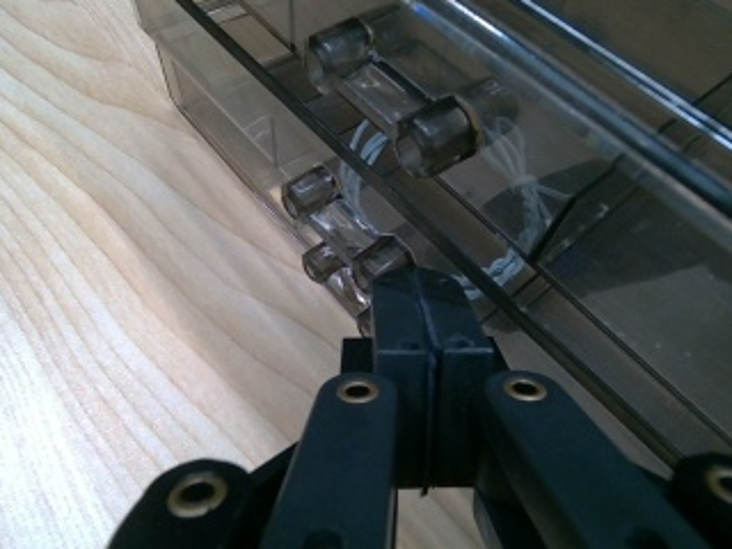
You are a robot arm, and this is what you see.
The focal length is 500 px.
farther target (point (463, 88), point (307, 26)) ... Point (307, 26).
distance from camera to point (154, 179) ... 0.182m.
point (463, 62) distance from viewpoint ... 0.078m.
point (122, 172) → point (463, 88) length ... 0.146m.
distance camera to point (122, 172) ... 0.182m.
sensor-to-point (412, 319) distance ... 0.085m.
distance from camera to point (74, 383) ... 0.142m.
